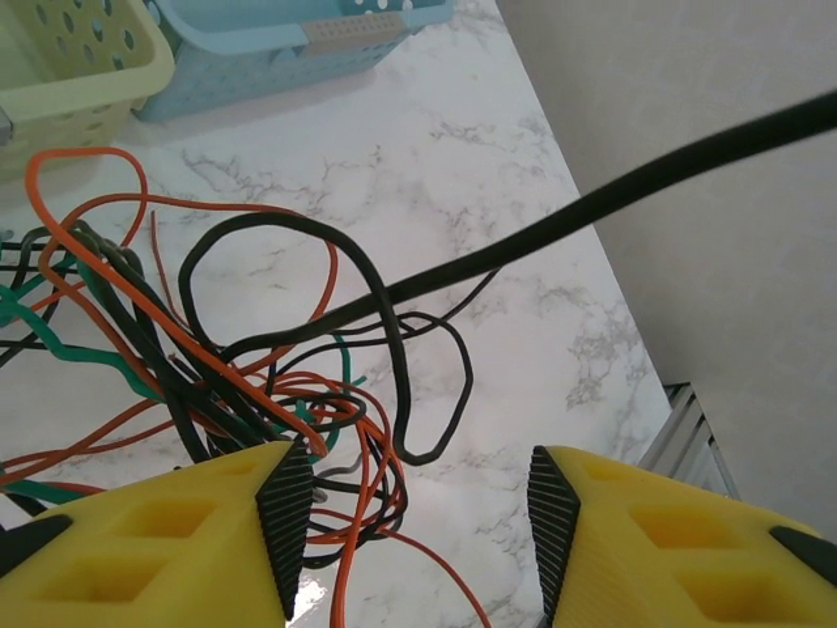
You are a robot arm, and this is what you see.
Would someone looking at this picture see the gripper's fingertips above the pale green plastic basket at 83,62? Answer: No.
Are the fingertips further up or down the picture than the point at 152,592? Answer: Up.
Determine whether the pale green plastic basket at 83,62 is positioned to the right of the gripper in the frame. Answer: No.
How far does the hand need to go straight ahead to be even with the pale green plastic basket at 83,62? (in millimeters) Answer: 177
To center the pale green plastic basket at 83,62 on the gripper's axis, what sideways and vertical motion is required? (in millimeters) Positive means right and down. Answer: [-152, -60]
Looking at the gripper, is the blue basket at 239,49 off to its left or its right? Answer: left
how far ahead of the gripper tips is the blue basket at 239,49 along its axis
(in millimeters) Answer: 174
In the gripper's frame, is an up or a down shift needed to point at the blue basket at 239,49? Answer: up
